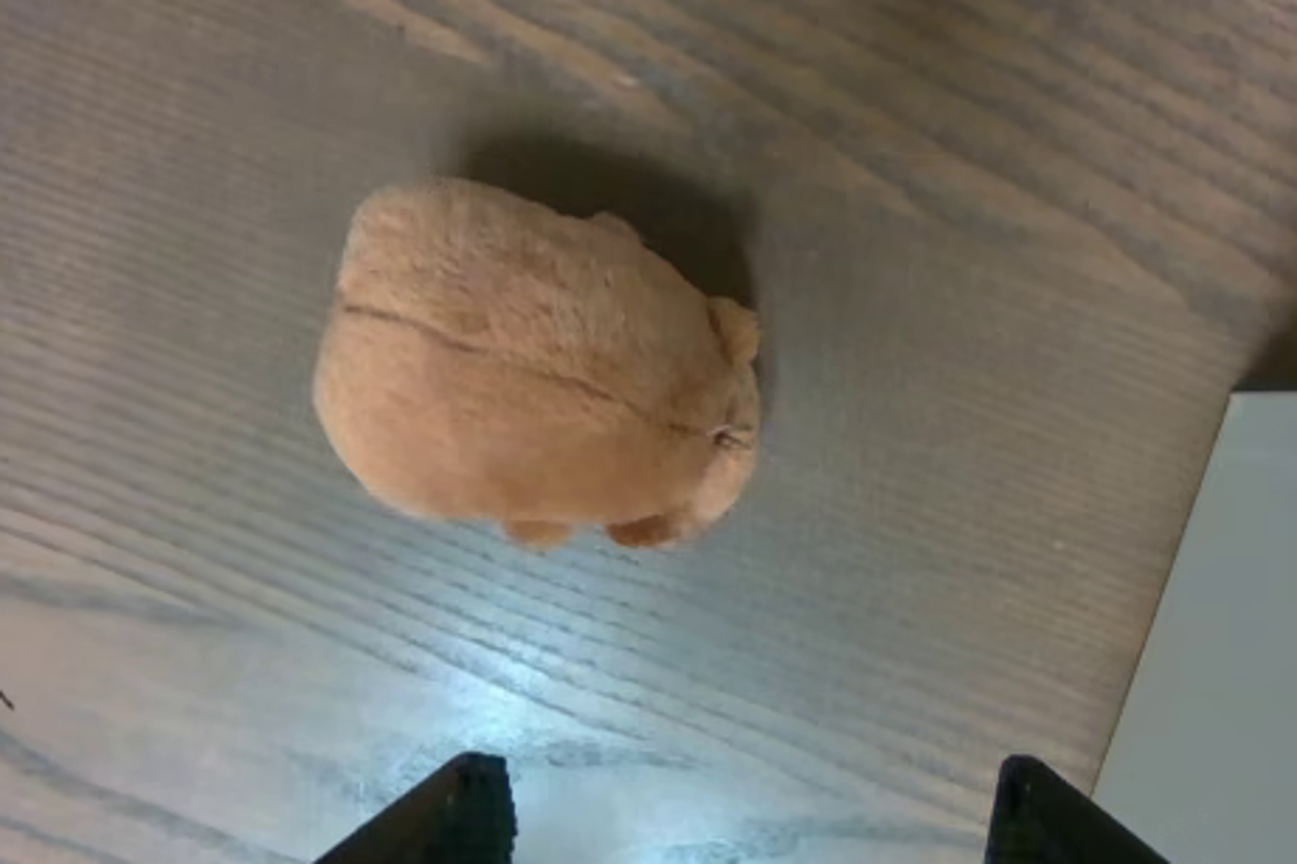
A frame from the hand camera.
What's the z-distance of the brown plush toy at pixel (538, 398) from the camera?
around 187 mm
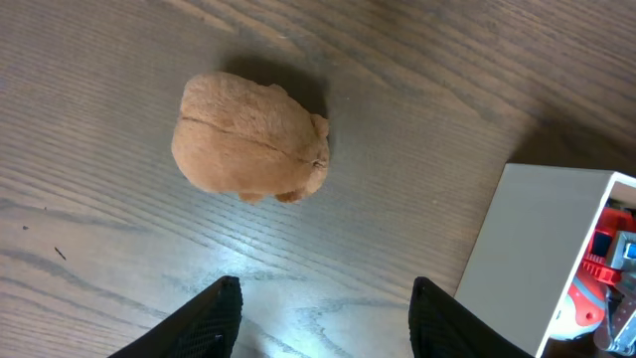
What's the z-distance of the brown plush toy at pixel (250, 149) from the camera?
around 187 mm
